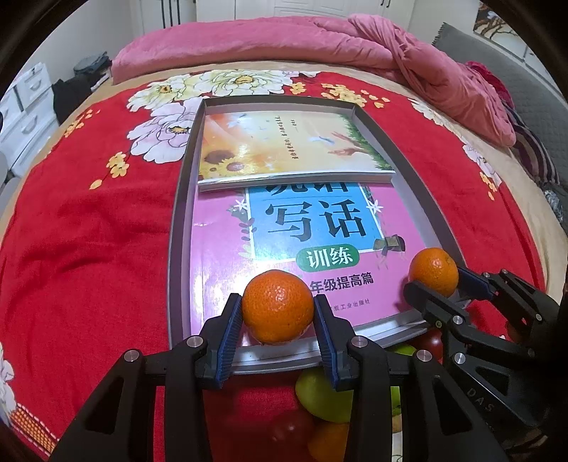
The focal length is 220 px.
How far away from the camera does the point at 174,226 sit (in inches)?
5.32

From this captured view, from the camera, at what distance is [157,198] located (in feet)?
0.578

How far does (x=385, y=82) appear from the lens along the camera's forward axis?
46.4 centimetres

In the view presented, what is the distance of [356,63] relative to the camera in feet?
1.601

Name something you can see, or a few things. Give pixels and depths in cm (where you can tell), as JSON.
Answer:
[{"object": "yellow sunflower book", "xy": [284, 146], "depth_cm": 21.7}, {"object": "red flowered bedspread", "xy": [89, 249]}, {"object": "pink book", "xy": [220, 249], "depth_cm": 16.0}, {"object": "green apple", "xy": [323, 395], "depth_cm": 10.0}, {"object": "pink duvet", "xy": [284, 46]}, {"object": "grey tray", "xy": [175, 249], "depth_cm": 13.0}]

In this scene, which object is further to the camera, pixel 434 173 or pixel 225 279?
pixel 434 173

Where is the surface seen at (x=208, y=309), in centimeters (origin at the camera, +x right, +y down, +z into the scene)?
(-4.8, 4.4, 13.7)

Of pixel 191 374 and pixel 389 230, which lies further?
pixel 389 230

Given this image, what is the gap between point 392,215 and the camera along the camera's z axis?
196 millimetres

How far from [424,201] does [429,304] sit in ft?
0.399

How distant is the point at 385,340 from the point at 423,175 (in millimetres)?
224

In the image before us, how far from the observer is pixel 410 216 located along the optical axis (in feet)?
0.652

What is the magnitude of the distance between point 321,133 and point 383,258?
0.168 m

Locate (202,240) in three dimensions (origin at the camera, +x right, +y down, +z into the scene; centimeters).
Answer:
(-6.0, -0.2, 16.2)

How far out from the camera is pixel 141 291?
5.52 inches

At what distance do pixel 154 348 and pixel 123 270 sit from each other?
0.073 m

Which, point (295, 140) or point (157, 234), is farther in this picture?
point (295, 140)

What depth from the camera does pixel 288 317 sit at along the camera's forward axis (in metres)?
0.104
